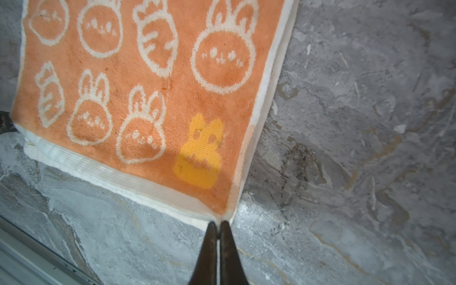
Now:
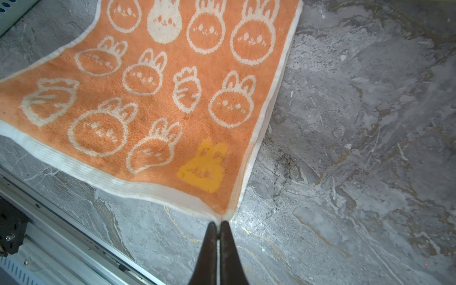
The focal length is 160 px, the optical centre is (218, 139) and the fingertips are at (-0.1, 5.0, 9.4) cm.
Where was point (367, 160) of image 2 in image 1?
[431, 150]
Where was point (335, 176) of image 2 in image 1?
[377, 176]
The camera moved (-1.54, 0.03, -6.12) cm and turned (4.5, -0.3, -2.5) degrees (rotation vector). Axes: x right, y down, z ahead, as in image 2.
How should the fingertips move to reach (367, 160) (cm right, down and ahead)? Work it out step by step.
Same point in image 1: (431, 150)
Lens distortion: small
Without the rotation = (431, 150) rotated by (-4.5, 0.3, 2.5) degrees = (435, 172)
Shift in x = 435 − 367 = 68 px
Pixels from centre = 435 − 218 = 217 px
Depth = (focal length × move right − pixels from centre × move ahead) / shift = (160 × (-1.54) − 217 × (-6.12)) / 68 = (-246.4 − (-1328.04)) / 68 = 1081.64 / 68 = 15.9 cm
Right of the camera ≈ 15.0 cm
Down from the camera ≈ 2.0 cm
Offset = (right, down, depth) − fingertips = (15.0, 2.0, 15.9) − (-0.1, 5.0, 9.4) = (15.1, -3.0, 6.5) cm
If I closed now, would that point be between the fingertips? no
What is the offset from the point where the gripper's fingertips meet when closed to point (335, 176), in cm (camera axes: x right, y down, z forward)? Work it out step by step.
Same point in image 1: (377, 176)
Lens distortion: small
Without the rotation = (377, 176) rotated by (-4.5, 0.3, 2.5) degrees = (380, 197)
Shift in x = 380 − 335 = 45 px
Pixels from centre = 380 − 218 = 162 px
Depth = (focal length × move right − pixels from centre × move ahead) / shift = (160 × (-1.54) − 162 × (-6.12)) / 45 = (-246.4 − (-991.44)) / 45 = 745.04 / 45 = 16.6 cm
Right of the camera ≈ 12.3 cm
Down from the camera ≈ 3.6 cm
Offset = (right, down, depth) − fingertips = (12.3, 3.6, 16.6) − (-0.1, 5.0, 9.4) = (12.4, -1.4, 7.2) cm
If I closed now, would that point be between the fingertips? no
